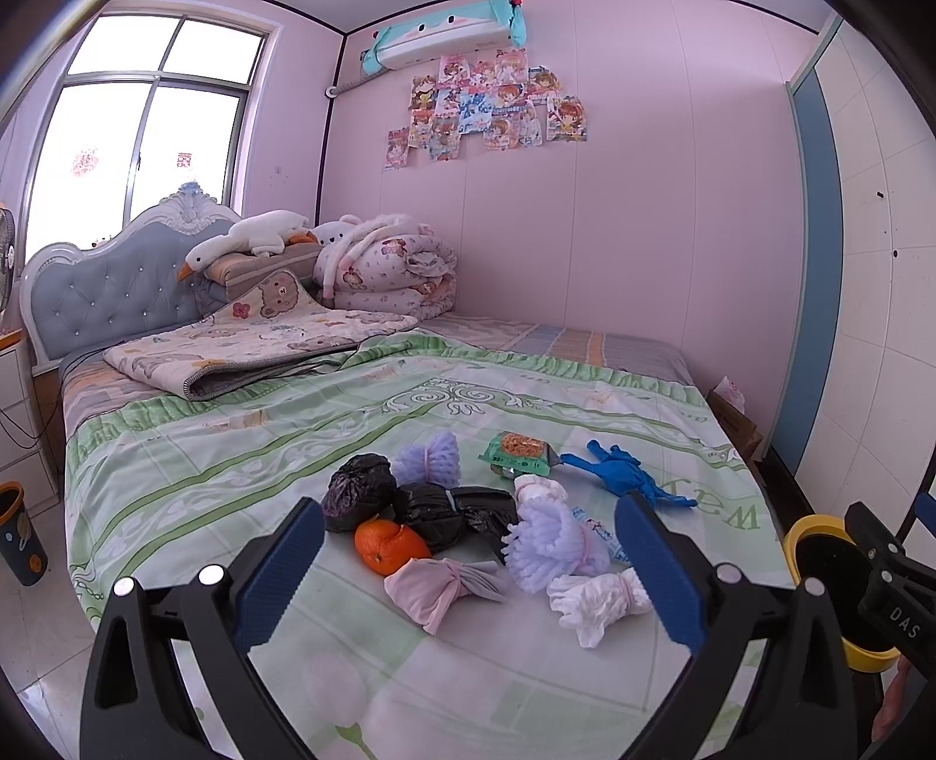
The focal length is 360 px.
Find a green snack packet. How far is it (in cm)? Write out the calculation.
Location: (512, 455)
Opposite edges: (487, 447), (550, 467)
Size in pixels = √((550 − 487)² + (467 − 447)²) = 66 px
True size ≈ 7.3 cm
Distance from the camera = focal length × true size / size in pixels = 360 × 7.3 / 66 = 39.8 cm
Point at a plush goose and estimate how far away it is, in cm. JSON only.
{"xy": [264, 233], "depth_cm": 141.6}
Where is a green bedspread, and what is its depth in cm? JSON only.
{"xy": [170, 481], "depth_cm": 29.4}
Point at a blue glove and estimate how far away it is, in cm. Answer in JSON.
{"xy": [622, 473], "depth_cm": 36.2}
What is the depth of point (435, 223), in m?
1.85
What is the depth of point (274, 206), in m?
1.87
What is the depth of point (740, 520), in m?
0.33
